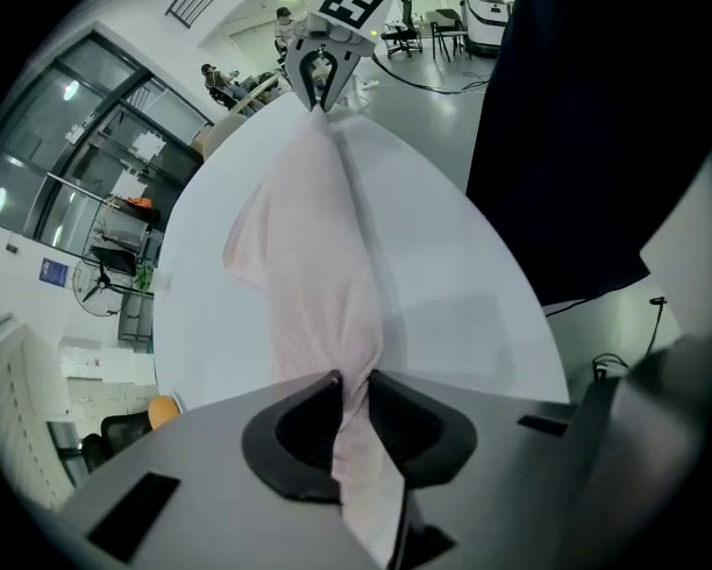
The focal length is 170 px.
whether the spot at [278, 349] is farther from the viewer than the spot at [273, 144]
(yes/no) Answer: No.
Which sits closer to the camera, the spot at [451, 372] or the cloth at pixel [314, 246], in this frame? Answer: The spot at [451, 372] is in front.
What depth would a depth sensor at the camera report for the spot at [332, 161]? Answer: I'd estimate 6.2 inches.
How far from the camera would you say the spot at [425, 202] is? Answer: Looks like 5.5 inches.
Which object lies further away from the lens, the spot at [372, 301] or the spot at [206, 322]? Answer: Farther: the spot at [206, 322]
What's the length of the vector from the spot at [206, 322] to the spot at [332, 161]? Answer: Straight line: 10.6 inches.
